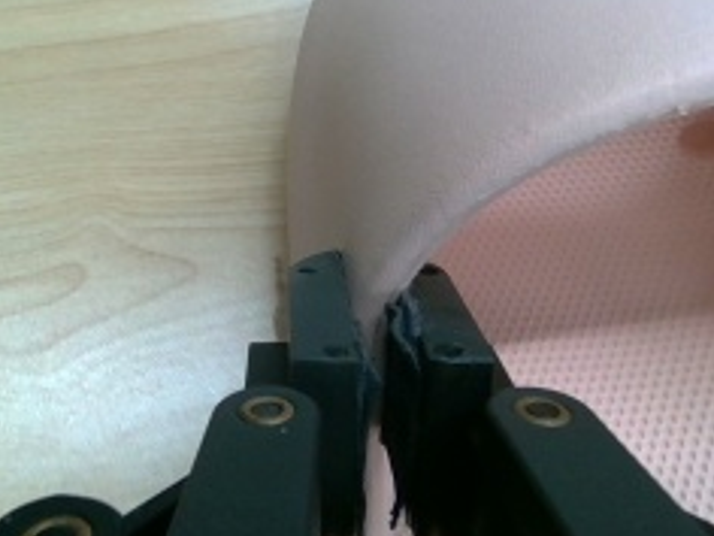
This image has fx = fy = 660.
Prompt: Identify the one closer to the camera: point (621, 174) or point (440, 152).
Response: point (440, 152)

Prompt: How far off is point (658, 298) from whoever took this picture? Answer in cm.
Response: 16.6 cm

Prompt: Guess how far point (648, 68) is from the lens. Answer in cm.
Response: 8.3 cm

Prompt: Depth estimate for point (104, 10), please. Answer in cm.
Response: 17.0 cm

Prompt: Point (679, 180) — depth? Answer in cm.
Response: 18.2 cm

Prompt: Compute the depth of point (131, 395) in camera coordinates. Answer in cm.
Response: 13.7 cm

